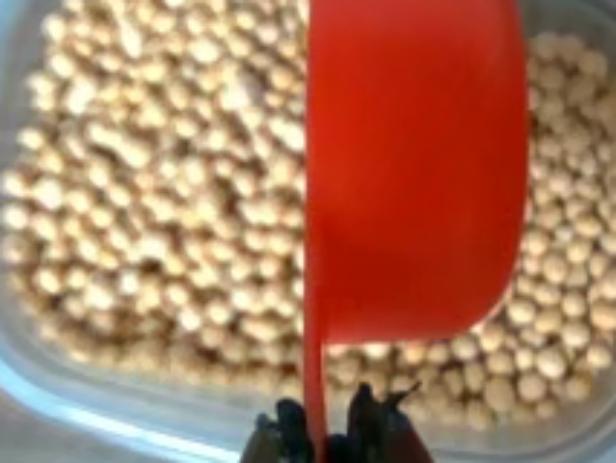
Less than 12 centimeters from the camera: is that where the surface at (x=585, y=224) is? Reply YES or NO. NO
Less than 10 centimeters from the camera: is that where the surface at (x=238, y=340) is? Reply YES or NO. NO
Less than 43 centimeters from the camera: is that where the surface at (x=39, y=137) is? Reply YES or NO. YES
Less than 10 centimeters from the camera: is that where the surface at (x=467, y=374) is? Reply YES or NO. NO
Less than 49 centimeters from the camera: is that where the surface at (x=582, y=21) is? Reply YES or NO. YES
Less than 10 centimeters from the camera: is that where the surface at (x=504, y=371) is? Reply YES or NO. NO
